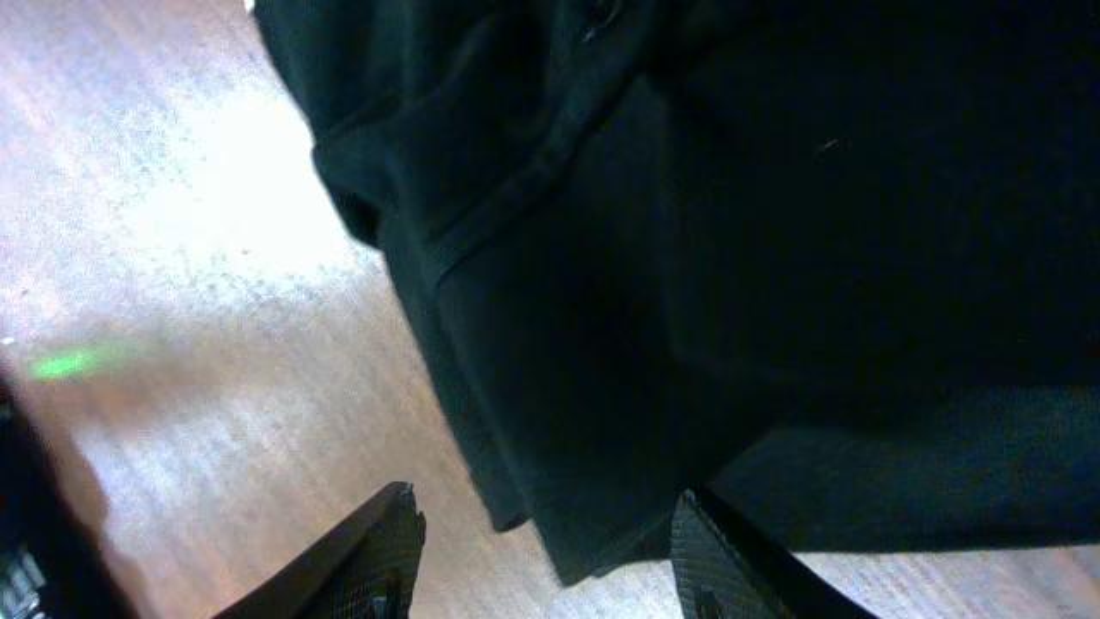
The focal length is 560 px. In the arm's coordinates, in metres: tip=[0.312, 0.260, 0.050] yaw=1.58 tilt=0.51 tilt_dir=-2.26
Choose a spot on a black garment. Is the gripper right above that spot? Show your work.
Black garment: pixel (724, 208)
Spot straight below the gripper: (555, 500)
Gap right in the image ≈ 0.026 m
Gap up in the image ≈ 0.051 m
Image right, in the arm's axes = (cos(yaw), sin(yaw)) = (cos(1.58), sin(1.58)) = (-0.009, 1.000)
Image up, in the arm's axes = (-sin(yaw), cos(yaw)) = (-1.000, -0.009)
Move = gap right · image right + gap up · image up = 0.026 · (-0.009, 1.000) + 0.051 · (-1.000, -0.009) = (-0.051, 0.026) m
New position = tip + move = (0.312, 0.260) + (-0.051, 0.026) = (0.261, 0.286) m
Length of the move = √((-0.051)² + 0.026²) = 0.057 m
Lined up (within 0.02 m)? 0.057 ≥ 0.02, so no
